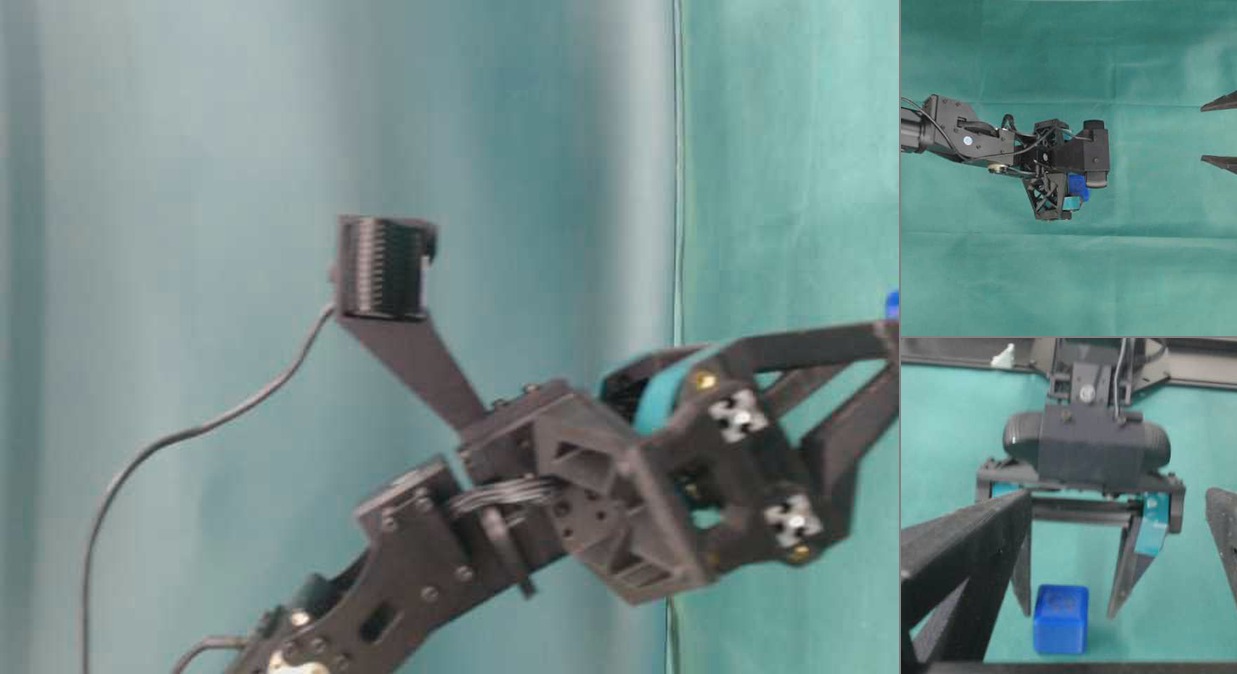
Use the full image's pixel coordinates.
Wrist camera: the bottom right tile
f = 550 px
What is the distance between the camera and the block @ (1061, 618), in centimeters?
37.8
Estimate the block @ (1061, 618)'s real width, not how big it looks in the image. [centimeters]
3.7
